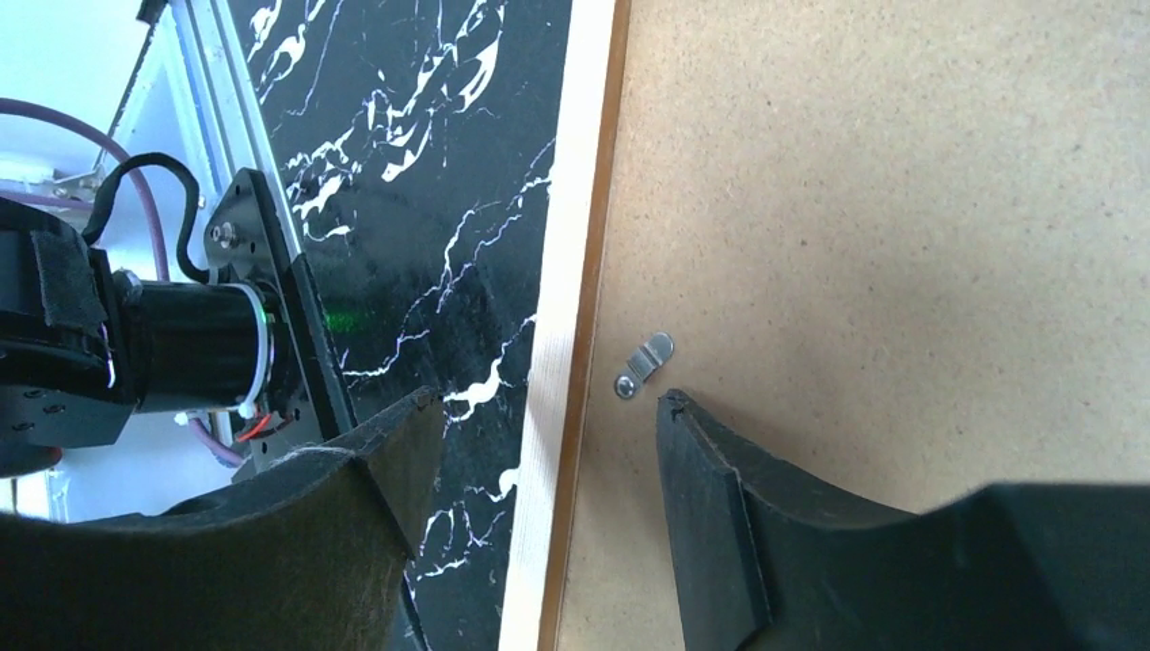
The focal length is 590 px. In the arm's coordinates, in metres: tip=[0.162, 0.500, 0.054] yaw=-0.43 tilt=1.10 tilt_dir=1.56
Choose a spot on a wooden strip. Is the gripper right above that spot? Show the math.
Wooden strip: at (577, 213)
Spot straight below the gripper: (600, 398)
Gap right in the picture: about -0.003 m
Gap up in the picture: about 0.052 m
Picture right, in the arm's axes = (cos(yaw), sin(yaw)) = (cos(-0.43), sin(-0.43)) = (0.909, -0.417)
Picture up, in the arm's axes = (-sin(yaw), cos(yaw)) = (0.417, 0.909)
Move = gap right * picture right + gap up * picture up = -0.003 * (0.909, -0.417) + 0.052 * (0.417, 0.909) = (0.019, 0.049) m
New position = tip + move = (0.162, 0.500) + (0.019, 0.049) = (0.181, 0.549) m
Length of the move = sqrt(0.019^2 + 0.049^2) = 0.053 m
Lined up (within 0.02 m)? 0.053 >= 0.02, so no
